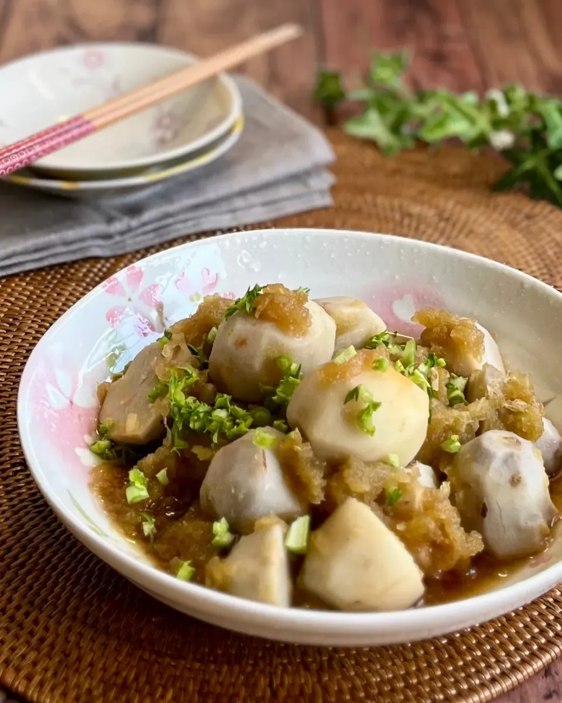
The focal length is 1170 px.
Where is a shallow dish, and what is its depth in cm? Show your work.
Pixel: (132, 180)
Opposite edges: (6, 180), (239, 137)
Size in the image = sqrt((239 - 6)^2 + (180 - 137)^2) = 237 px
Physical size ≈ 11.6 cm
Depth = focal length * physical size / size in the image = 1170 * 11.6 / 237 = 57.3 cm
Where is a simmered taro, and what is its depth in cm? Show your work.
Pixel: (326, 456)
Opposite edges: (98, 431), (551, 477)
Size in the image = sqrt((551 - 98)^2 + (477 - 431)^2) = 455 px
Physical size ≈ 15.3 cm
Depth = focal length * physical size / size in the image = 1170 * 15.3 / 455 = 39.3 cm
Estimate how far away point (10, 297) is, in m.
0.520
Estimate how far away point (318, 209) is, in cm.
61.0
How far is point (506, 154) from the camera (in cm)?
66.9
